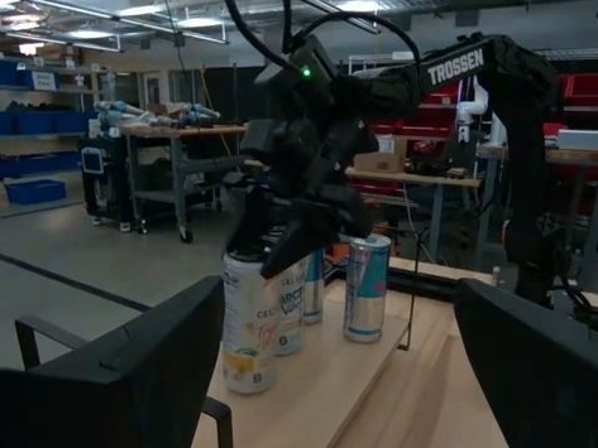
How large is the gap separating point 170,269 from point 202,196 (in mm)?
1259

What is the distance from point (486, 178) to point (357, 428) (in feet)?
8.611

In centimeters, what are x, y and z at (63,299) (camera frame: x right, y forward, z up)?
(-148.3, 261.4, -47.9)

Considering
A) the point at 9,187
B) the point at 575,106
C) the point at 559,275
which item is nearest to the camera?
the point at 559,275

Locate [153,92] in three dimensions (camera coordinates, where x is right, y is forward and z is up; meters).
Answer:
(-1.841, 5.258, 1.668)

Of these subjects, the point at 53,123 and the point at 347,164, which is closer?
the point at 347,164

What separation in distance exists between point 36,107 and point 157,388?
594.1cm

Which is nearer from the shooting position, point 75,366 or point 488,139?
point 75,366

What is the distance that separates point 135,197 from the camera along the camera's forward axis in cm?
379.0

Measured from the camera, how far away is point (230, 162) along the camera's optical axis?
12.823 feet

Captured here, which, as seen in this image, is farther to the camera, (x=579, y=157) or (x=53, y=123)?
(x=53, y=123)

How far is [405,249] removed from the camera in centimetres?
305.4

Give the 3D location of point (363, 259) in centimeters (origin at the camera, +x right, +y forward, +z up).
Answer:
(7.9, 50.0, -4.3)

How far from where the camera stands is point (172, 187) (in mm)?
3886

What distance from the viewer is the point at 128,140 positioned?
12.107ft

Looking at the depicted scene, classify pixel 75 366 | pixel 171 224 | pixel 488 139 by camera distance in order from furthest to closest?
pixel 171 224
pixel 488 139
pixel 75 366

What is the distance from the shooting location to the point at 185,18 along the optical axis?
16.749ft

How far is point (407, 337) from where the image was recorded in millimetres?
625

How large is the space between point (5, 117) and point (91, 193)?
1.661m

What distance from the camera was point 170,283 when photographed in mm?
2849

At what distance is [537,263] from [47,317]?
8.398 feet

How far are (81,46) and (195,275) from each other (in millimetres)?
3970

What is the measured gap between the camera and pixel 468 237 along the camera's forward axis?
3452mm
